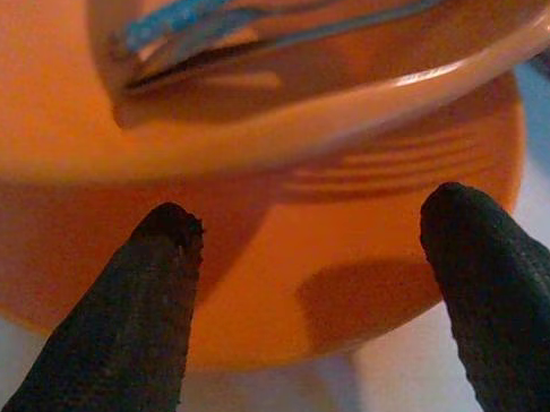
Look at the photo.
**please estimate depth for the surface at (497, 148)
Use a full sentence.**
The estimated depth of the surface at (497, 148) from the camera is 0.133 meters.

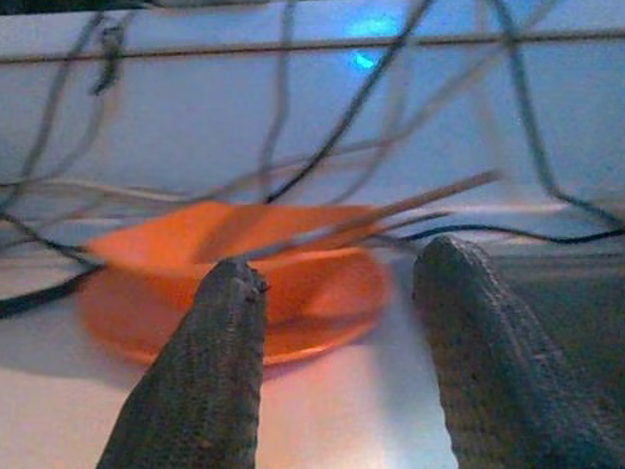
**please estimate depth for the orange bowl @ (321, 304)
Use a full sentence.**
The estimated depth of the orange bowl @ (321, 304) from the camera is 0.338 meters.

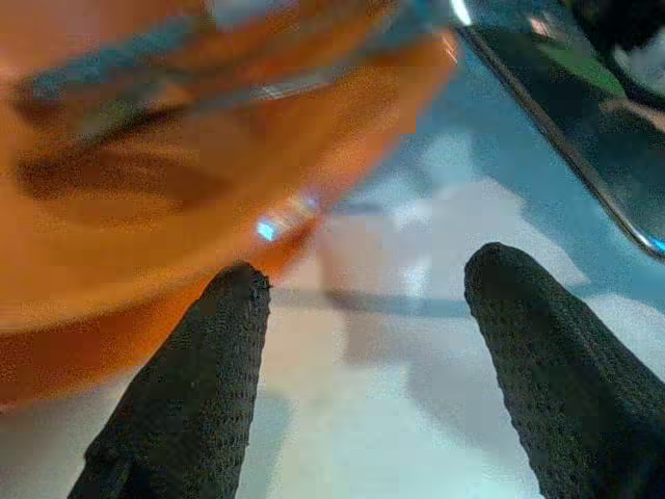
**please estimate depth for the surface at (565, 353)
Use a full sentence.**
The estimated depth of the surface at (565, 353) from the camera is 0.066 meters.

